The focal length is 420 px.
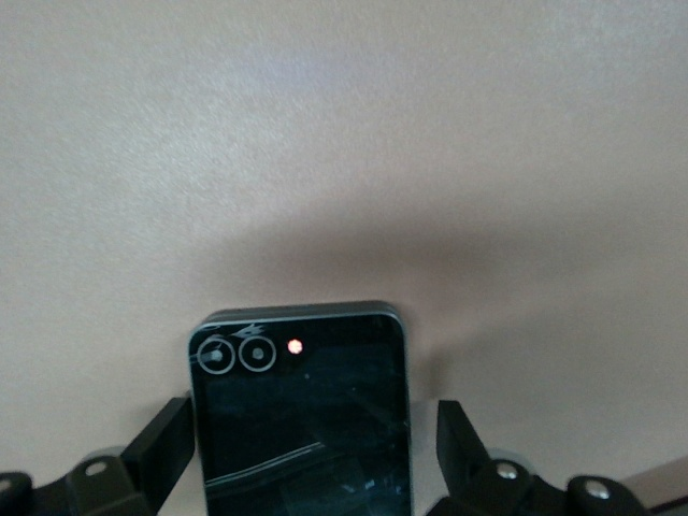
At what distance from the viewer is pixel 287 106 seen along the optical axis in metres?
0.141

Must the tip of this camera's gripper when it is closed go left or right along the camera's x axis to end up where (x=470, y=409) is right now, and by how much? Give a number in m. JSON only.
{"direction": "right", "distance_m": 0.058}

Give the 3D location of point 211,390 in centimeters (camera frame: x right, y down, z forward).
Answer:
(-4.6, 4.5, 14.1)

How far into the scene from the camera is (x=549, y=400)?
158 mm

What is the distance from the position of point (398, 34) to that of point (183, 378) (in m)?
0.143

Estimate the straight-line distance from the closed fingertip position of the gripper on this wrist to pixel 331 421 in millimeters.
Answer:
22

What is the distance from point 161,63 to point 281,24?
4.2cm

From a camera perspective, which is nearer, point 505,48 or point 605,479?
point 605,479

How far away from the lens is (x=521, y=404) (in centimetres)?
15.8

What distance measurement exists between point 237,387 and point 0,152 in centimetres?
11.4

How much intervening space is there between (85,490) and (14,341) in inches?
3.24

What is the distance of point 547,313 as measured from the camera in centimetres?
15.3

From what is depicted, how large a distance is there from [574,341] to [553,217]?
4.7cm

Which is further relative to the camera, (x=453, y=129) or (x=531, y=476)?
(x=453, y=129)

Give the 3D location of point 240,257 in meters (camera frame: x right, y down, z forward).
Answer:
(-0.038, -0.001, 0.147)

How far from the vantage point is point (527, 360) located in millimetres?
155

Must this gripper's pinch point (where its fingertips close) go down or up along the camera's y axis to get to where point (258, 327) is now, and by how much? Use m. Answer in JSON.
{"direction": "up", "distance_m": 0.037}

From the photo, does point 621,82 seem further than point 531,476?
Yes

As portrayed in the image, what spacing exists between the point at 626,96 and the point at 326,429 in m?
0.155

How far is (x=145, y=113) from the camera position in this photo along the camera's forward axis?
0.459 ft

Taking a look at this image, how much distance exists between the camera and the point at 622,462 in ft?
0.532

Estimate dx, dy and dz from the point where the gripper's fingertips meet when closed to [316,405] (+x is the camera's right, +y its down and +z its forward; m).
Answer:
(0.000, -0.010, -0.022)

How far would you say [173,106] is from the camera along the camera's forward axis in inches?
5.50

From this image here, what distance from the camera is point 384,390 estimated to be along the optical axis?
0.141 metres

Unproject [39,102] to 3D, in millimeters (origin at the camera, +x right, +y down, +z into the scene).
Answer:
(-103, -53, 138)
